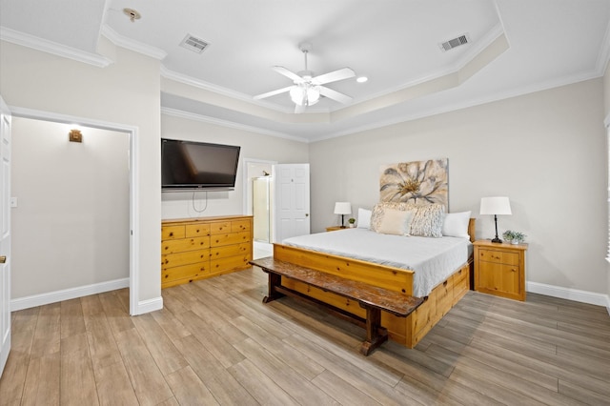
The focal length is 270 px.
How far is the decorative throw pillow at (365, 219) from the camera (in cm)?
493.0
